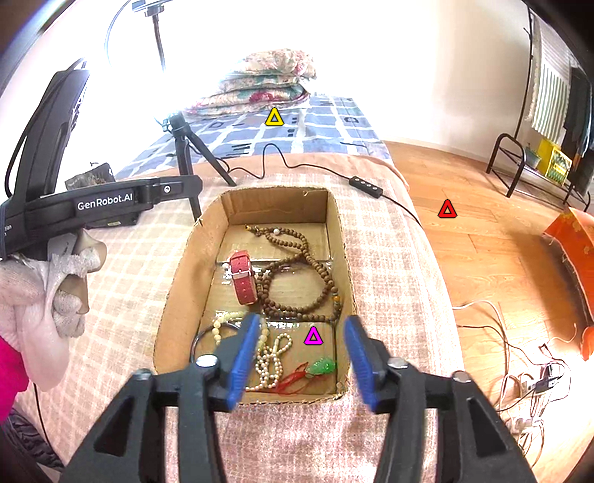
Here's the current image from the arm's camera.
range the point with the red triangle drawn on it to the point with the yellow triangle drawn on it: 88 cm
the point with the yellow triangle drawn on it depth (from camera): 84 cm
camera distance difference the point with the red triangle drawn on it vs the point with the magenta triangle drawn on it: 66 cm
